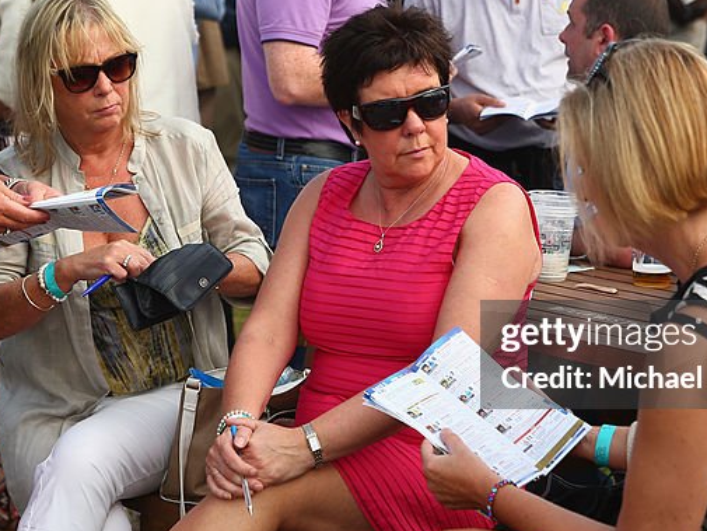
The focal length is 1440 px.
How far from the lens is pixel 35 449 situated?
3277mm

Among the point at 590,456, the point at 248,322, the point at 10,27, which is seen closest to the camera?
the point at 590,456

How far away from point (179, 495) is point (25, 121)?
979mm

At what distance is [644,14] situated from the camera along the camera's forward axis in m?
4.16

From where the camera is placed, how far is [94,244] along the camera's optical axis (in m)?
3.40

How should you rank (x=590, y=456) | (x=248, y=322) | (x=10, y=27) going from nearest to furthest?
1. (x=590, y=456)
2. (x=248, y=322)
3. (x=10, y=27)

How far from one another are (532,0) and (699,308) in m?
2.85

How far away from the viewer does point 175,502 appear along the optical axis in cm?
307

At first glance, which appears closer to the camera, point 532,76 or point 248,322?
point 248,322

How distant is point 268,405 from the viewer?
10.2ft

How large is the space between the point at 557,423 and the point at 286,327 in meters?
0.72

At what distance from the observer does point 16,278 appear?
3299 millimetres

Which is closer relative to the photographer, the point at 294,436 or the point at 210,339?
the point at 294,436

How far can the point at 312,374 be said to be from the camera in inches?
120

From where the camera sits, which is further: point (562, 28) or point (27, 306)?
point (562, 28)

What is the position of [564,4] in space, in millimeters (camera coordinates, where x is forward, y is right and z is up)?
(4782, 708, 872)

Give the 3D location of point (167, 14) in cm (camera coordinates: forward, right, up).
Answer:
(468, -61, 82)

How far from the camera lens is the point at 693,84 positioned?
215cm

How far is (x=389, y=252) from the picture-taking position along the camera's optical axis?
2986 millimetres

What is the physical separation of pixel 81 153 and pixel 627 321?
1342 millimetres

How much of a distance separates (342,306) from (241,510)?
0.47 meters

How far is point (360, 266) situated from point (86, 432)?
2.32 ft

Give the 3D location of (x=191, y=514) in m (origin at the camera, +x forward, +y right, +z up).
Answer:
(2.86, -0.32, -0.49)
